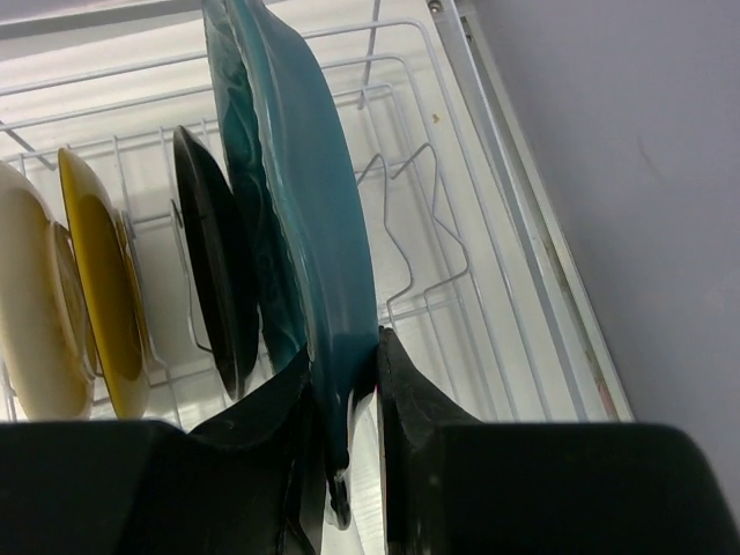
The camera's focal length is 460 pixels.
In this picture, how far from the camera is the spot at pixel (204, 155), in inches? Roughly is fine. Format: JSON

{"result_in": 8}

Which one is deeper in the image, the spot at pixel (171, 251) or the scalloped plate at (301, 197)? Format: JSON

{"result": "spot at pixel (171, 251)"}

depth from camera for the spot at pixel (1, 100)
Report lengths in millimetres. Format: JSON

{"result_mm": 329}

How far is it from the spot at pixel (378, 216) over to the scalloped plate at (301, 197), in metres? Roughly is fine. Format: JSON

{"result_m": 0.24}

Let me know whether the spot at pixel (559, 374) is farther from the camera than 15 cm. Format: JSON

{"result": true}

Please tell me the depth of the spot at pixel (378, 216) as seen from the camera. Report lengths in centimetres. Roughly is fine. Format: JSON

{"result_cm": 35}

